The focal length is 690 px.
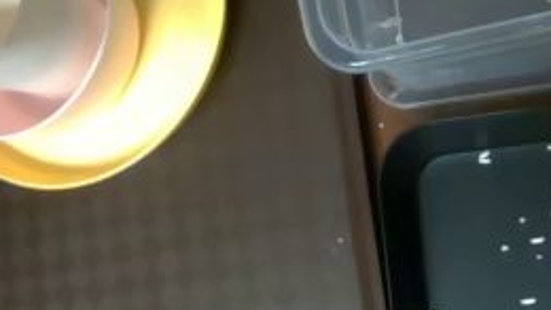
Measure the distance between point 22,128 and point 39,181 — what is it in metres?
0.032

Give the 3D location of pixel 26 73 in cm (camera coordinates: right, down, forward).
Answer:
(-10.9, -3.6, 32.6)

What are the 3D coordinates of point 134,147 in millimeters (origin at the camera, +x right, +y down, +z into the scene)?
(-71, -4, 372)

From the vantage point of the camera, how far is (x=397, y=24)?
335mm

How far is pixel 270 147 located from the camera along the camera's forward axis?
35.4cm

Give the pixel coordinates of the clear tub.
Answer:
(342,3)

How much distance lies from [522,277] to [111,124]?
0.227m

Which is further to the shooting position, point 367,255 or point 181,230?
point 181,230

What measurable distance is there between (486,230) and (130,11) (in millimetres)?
211

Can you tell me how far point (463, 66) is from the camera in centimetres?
27.9

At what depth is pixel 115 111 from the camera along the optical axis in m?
0.385

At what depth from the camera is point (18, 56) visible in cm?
31.5

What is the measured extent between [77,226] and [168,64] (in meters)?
0.101

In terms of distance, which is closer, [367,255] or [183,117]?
[367,255]

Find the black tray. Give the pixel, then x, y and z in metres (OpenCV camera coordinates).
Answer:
(492, 279), at (0.100, 0.057, 0.304)

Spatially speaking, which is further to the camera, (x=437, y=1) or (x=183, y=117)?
(x=183, y=117)

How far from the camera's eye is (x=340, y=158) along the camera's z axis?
1.110ft

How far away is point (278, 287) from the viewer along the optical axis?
34.2 cm

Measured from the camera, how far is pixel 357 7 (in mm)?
271
